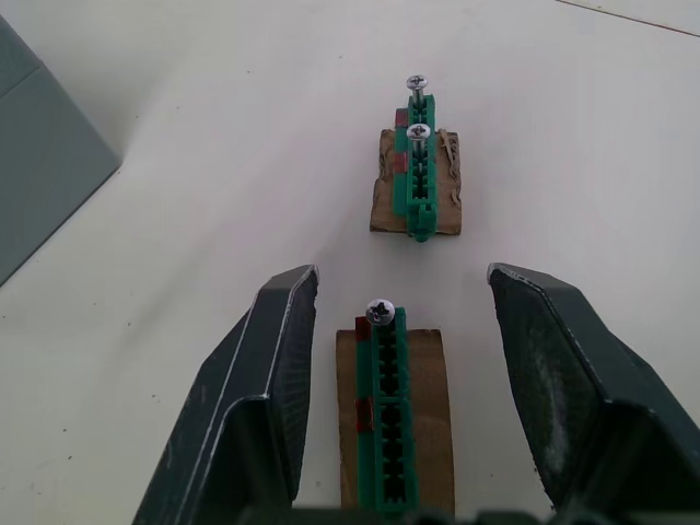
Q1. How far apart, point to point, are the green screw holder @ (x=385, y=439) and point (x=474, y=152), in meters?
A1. 0.093

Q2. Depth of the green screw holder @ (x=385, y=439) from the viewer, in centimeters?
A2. 8.7

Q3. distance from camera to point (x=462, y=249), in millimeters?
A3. 122

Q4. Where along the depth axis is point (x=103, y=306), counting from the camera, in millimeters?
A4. 124

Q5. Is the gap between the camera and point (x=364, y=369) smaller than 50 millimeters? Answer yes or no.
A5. no

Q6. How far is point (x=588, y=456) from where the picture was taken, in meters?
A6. 0.061

